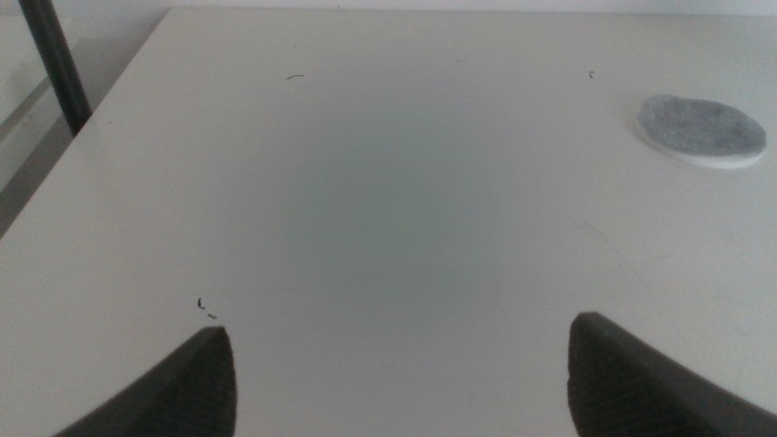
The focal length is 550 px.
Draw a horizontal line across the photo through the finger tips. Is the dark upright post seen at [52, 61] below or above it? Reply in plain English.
The dark upright post seen at [52, 61] appears above the finger tips in the photo.
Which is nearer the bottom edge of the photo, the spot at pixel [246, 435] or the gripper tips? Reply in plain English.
The spot at pixel [246, 435] is closer to the bottom edge than the gripper tips.
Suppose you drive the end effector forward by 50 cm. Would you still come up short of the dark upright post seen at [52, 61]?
no
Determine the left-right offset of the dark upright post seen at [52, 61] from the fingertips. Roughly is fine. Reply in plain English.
The left/right displacement of the dark upright post seen at [52, 61] relative to the tool tip is 0.23 m to the left.
